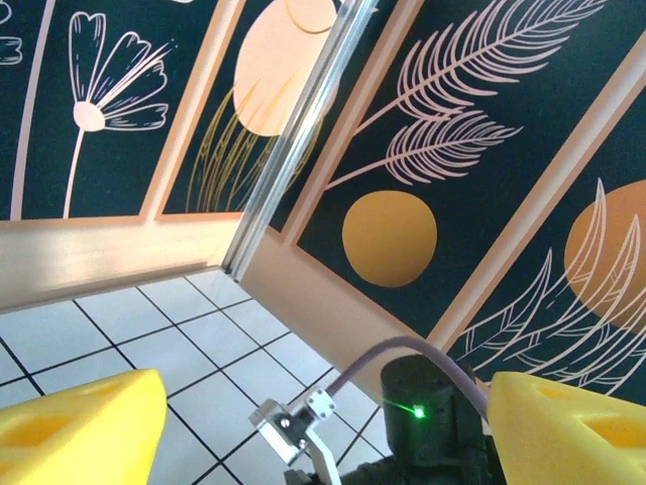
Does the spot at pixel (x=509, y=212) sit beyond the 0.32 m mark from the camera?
Yes
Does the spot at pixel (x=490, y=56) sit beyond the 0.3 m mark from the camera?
Yes
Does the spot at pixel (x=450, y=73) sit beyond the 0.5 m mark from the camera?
Yes
